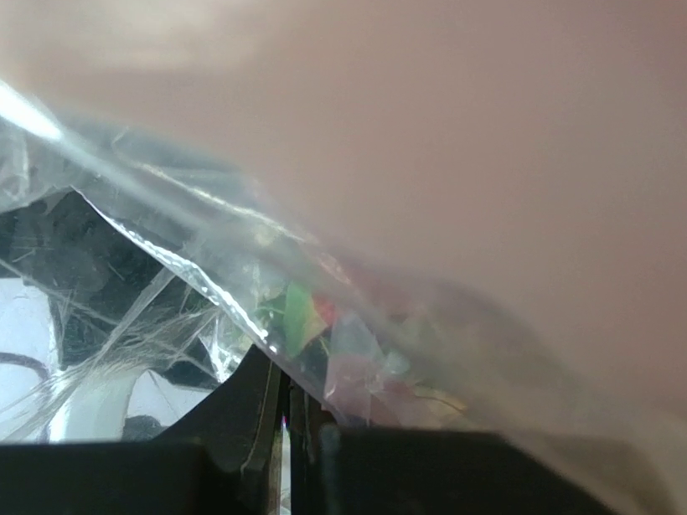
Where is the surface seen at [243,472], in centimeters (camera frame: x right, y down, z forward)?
(-0.9, 1.9, 4.6)

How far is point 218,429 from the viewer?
0.244ft

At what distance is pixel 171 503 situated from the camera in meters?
0.032

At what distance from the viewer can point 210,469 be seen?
40 millimetres

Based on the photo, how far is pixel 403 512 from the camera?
3.1 centimetres

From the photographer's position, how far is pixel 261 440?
70 millimetres

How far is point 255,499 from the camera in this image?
0.050 m

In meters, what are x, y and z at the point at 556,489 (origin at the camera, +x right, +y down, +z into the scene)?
(0.013, 0.014, 0.034)

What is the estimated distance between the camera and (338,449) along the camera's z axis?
0.109 feet

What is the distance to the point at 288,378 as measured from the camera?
0.099 meters

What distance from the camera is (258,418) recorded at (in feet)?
0.262

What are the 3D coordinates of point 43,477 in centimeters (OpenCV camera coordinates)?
(-1.8, 1.4, 3.1)
